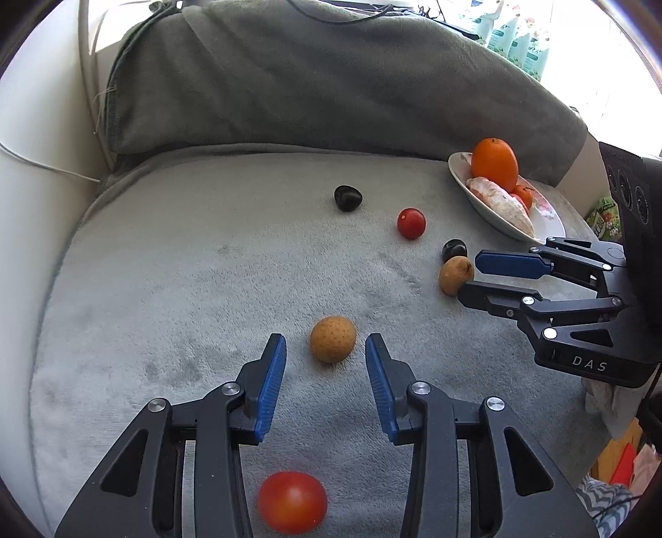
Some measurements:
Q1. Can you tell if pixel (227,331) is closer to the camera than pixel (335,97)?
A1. yes

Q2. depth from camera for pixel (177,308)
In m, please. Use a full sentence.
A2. The range from the camera to pixel (177,308) is 0.145 meters.

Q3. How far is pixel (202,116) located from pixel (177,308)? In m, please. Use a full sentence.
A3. The straight-line distance between pixel (202,116) and pixel (177,308) is 0.217 meters.

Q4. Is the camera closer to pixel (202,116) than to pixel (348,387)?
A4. no

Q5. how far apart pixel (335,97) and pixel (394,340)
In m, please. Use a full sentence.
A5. The estimated distance from pixel (394,340) to pixel (335,97) is 0.244 meters.

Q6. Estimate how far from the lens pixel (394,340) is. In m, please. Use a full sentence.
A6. Seen from the camera, pixel (394,340) lies at a depth of 0.148 meters.

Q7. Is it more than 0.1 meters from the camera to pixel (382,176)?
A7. yes

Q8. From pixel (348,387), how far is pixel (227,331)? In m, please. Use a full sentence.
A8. Taking depth into account, pixel (348,387) and pixel (227,331) are 0.077 meters apart.

